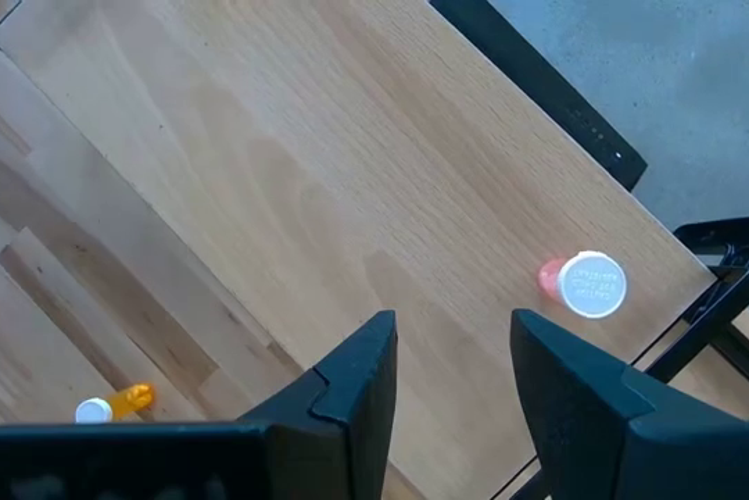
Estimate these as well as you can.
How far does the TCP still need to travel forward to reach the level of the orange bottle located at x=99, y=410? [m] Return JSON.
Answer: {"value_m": 0.190}
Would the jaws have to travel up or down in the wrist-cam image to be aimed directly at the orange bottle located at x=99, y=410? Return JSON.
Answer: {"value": "down"}
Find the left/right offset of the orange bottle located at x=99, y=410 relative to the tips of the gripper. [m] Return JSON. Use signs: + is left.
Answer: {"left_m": 0.263}
